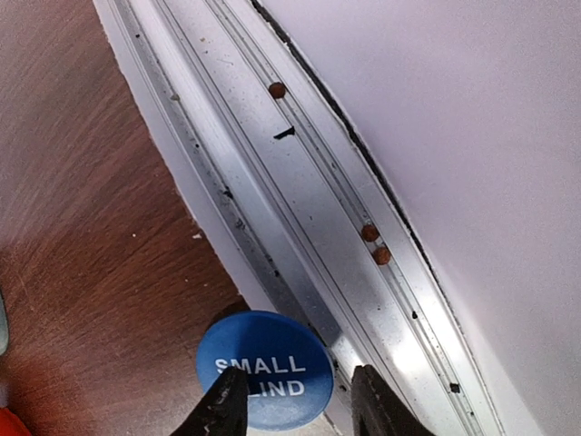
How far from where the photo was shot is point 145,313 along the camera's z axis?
0.338 feet

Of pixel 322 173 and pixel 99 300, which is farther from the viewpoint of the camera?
pixel 322 173

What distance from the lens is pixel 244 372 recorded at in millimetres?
87

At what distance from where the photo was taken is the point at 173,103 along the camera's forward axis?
125 millimetres

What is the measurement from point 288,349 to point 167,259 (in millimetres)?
51

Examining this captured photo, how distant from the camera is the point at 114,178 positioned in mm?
102

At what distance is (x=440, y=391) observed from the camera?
13.3cm

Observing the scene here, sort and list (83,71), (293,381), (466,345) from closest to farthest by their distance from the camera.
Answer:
1. (293,381)
2. (83,71)
3. (466,345)

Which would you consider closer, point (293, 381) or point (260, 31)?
point (293, 381)

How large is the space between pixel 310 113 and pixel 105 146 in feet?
0.295

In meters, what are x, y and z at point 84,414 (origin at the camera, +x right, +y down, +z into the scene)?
(-0.115, 0.109, 0.117)

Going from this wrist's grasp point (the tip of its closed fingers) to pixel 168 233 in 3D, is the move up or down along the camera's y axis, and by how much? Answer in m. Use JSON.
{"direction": "up", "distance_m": 0.049}

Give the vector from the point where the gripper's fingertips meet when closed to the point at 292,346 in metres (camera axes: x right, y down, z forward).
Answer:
(-0.002, -0.017, -0.008)

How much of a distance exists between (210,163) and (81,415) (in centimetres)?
15.7

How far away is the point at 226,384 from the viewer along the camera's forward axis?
77 mm

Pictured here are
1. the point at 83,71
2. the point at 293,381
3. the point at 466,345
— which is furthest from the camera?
the point at 466,345

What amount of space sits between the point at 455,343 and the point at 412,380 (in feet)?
0.093

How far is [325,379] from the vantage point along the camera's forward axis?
8.3 centimetres

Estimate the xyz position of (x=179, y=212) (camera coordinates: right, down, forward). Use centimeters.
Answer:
(-3.8, -0.1, 9.8)

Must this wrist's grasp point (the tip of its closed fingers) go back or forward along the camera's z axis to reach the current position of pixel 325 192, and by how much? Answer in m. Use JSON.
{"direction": "forward", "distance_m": 0.045}

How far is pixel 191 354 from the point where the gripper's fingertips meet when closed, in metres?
0.041

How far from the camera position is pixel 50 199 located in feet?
0.362

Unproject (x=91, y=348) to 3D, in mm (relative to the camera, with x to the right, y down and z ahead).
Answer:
(-93, 60, 110)

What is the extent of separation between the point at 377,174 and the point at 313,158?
0.029 metres

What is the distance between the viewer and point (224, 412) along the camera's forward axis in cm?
6.7

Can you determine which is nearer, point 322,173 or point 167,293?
point 167,293
